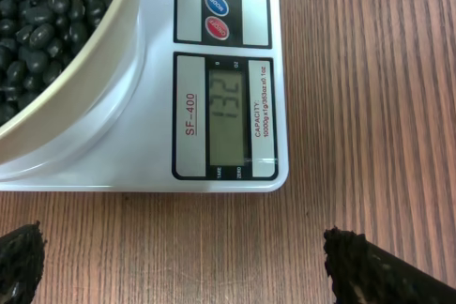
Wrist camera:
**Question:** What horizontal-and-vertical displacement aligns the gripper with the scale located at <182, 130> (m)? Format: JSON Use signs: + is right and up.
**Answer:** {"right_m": -0.004, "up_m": 0.006}

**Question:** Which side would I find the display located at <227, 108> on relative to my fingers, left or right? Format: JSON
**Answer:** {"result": "right"}

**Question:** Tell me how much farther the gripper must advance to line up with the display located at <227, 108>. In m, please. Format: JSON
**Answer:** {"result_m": 0.081}

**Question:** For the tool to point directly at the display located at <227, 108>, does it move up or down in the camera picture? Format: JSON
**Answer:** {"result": "up"}

